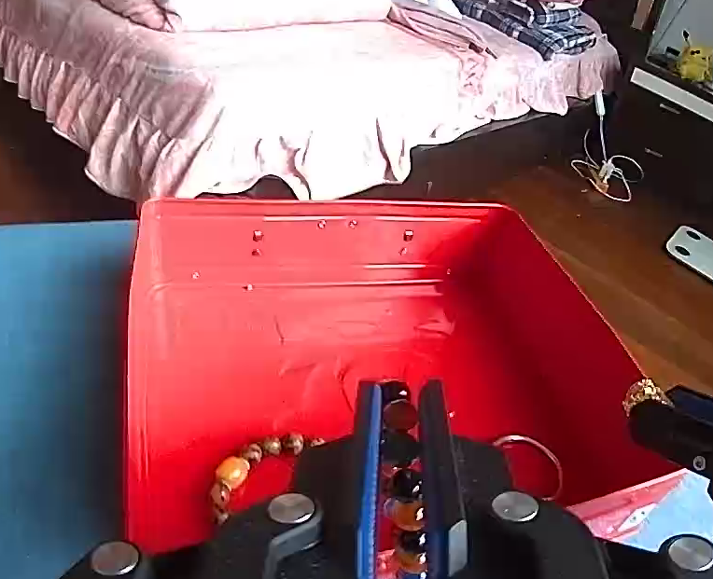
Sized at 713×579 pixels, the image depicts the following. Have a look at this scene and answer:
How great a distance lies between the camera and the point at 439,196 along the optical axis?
1.486 metres

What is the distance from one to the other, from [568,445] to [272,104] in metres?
0.771

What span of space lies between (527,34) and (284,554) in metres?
1.760

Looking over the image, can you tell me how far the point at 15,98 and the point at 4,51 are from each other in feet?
1.734

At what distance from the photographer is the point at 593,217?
1.711 m

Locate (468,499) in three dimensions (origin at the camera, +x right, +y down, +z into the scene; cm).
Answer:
(1.6, 3.2, 8.1)

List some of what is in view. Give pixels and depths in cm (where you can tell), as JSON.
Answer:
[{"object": "brown bead bracelet", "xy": [242, 464]}, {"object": "multicoloured bead bracelet", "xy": [403, 509]}, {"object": "open red box", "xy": [297, 322], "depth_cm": 36.1}]

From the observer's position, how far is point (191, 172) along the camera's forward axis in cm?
86.7

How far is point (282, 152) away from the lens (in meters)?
0.983

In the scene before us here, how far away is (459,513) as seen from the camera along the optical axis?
7.6cm

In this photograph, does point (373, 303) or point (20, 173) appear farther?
point (20, 173)

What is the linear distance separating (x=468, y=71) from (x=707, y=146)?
1.091 metres

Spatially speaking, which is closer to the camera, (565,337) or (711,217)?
(565,337)

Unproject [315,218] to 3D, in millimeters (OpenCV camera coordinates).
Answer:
(-26, -44, 358)

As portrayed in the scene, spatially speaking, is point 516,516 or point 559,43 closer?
point 516,516

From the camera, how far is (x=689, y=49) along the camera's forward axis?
5.555ft

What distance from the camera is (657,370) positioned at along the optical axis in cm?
118.3

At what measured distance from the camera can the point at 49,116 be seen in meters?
1.154
